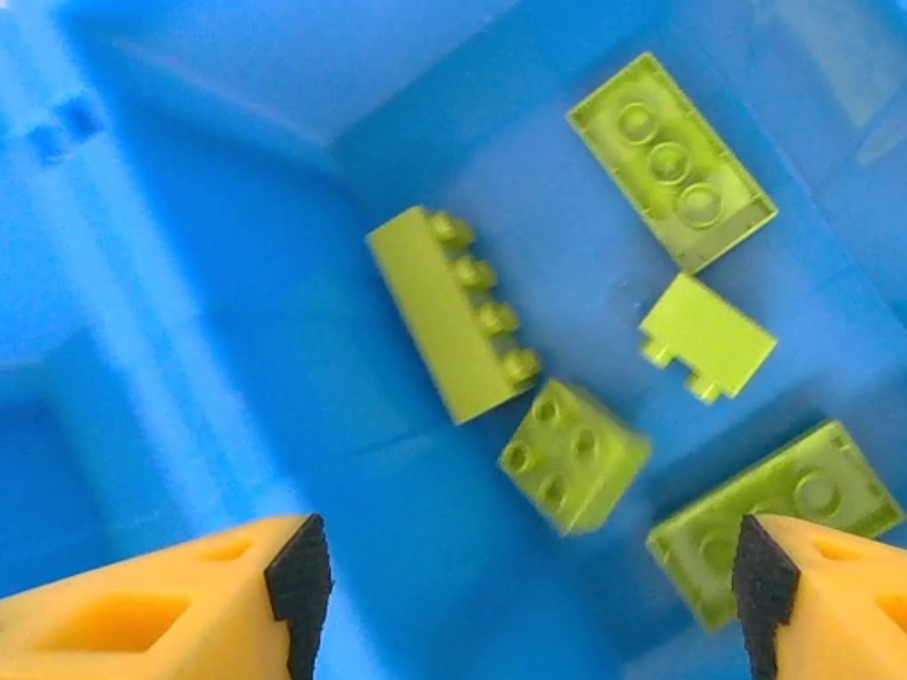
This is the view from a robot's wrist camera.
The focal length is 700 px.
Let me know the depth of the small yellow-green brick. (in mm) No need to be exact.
205 millimeters
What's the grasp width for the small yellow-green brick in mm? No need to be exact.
37 millimeters
